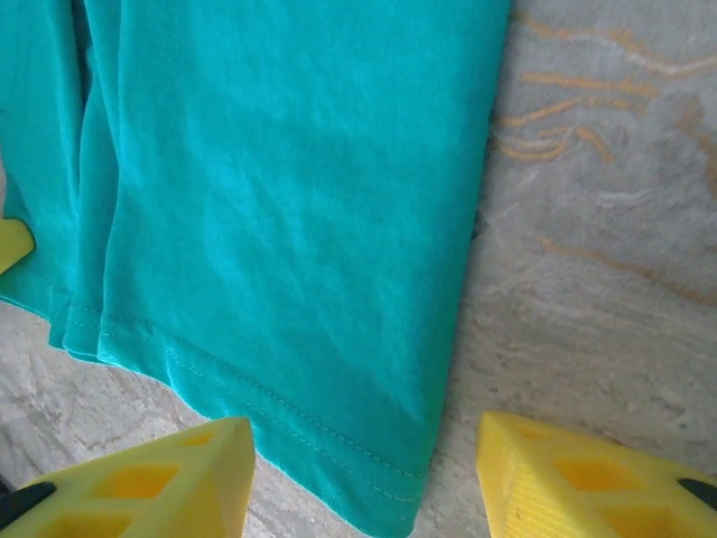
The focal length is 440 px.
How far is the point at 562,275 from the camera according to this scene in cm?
8.4

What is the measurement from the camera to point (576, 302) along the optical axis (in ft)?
0.273

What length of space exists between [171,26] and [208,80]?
0.021 m

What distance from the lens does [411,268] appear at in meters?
0.097

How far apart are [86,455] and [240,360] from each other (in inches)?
5.80

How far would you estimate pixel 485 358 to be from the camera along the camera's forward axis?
3.75 inches

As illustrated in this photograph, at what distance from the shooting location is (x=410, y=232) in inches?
3.78

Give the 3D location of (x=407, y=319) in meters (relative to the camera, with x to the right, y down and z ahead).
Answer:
(0.011, 0.011, 0.099)

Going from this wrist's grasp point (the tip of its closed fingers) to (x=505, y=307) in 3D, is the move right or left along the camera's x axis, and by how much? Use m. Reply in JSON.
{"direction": "right", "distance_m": 0.029}

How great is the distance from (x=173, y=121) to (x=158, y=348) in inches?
2.94

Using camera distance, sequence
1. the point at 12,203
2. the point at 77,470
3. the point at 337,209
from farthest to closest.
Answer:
the point at 12,203 → the point at 337,209 → the point at 77,470

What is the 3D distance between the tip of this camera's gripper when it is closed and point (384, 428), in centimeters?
1.6

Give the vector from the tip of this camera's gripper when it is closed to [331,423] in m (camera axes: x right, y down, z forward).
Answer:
(-0.009, 0.006, 0.024)

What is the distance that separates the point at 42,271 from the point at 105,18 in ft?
0.403

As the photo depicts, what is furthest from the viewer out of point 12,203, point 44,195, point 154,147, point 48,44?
point 12,203

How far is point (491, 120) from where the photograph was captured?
8.7 centimetres

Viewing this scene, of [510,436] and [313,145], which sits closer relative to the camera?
[510,436]

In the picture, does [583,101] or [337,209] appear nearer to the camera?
[583,101]

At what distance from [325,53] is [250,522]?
151mm

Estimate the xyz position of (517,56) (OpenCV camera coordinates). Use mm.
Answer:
(30, -40, 82)

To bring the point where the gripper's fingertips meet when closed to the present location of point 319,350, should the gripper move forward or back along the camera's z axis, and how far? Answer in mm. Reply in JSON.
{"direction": "forward", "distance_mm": 23}

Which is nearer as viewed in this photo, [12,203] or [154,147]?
[154,147]

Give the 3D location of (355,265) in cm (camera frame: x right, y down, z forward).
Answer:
(-0.1, -0.1, 10.5)

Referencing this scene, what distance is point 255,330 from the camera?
127 millimetres

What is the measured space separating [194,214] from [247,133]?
3.2cm

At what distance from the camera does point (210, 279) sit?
13.4 cm

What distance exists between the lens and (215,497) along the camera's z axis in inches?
2.83
